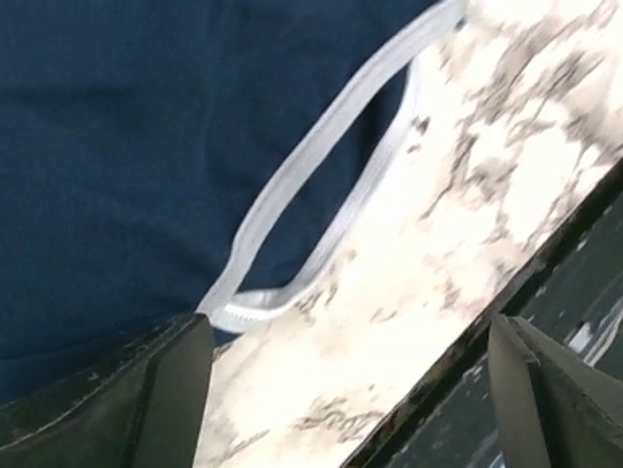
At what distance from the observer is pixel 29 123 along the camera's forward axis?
0.15m

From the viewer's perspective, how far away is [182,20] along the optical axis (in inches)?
6.56

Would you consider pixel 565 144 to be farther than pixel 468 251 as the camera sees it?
Yes

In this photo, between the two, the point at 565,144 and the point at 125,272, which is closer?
the point at 125,272

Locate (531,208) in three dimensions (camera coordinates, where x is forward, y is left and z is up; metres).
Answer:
(0.281, -0.100, 0.012)

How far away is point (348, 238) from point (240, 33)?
0.266 ft

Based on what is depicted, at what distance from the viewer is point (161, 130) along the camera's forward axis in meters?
0.17

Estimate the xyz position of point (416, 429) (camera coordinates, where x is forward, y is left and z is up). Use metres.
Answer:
(0.272, -0.046, -0.086)

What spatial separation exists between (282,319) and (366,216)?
0.05 meters

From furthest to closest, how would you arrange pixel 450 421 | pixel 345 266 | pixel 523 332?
pixel 450 421
pixel 345 266
pixel 523 332

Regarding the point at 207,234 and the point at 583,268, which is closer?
the point at 207,234

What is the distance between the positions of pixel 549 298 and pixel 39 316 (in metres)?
0.24

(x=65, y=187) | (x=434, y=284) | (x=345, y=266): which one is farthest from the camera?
(x=434, y=284)

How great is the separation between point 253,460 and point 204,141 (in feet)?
0.38

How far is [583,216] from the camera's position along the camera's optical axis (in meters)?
0.32

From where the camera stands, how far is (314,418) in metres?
0.23

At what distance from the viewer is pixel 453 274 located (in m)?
0.26

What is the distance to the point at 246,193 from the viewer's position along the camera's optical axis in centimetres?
18.8

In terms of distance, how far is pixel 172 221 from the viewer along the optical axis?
0.17 m

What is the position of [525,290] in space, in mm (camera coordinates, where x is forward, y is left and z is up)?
(294, -102, -27)

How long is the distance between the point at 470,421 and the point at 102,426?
227 mm

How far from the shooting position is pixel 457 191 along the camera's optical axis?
0.824ft

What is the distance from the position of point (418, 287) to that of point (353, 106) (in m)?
0.09
